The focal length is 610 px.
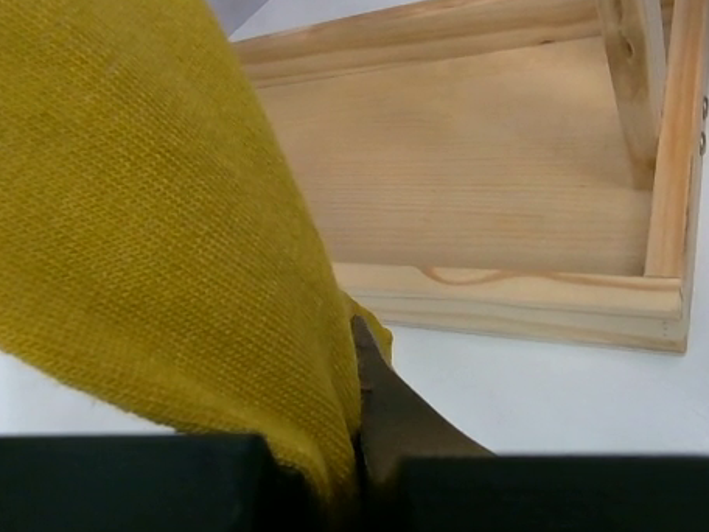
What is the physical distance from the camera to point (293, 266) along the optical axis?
83mm

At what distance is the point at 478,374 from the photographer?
34.3cm

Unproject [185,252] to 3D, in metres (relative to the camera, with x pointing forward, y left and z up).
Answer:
(0.072, 0.020, 0.002)

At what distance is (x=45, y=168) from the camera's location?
0.07 m

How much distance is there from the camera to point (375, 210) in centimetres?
43.2

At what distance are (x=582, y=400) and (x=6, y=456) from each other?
1.026 ft

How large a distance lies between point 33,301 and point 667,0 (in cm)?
39.8

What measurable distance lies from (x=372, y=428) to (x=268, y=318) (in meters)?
0.02

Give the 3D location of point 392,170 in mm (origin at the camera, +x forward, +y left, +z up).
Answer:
(444, -27, 70)

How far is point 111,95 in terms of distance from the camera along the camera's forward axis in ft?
0.23

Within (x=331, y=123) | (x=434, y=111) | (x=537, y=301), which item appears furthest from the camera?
(x=331, y=123)

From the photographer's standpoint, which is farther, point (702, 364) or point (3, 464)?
point (702, 364)

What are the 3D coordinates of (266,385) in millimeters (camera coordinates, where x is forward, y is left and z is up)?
(75, 11, -15)

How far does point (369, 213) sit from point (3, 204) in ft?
1.23

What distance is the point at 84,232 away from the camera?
0.07m

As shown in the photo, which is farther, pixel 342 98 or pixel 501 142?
pixel 342 98

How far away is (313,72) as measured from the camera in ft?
1.75

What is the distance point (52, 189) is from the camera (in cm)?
6.6

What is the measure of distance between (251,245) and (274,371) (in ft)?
0.05

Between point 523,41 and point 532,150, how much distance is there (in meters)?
0.10

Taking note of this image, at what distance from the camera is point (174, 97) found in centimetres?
7.6

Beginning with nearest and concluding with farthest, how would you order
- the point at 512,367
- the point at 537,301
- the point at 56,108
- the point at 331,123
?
the point at 56,108
the point at 537,301
the point at 512,367
the point at 331,123

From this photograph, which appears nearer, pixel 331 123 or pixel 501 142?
pixel 501 142
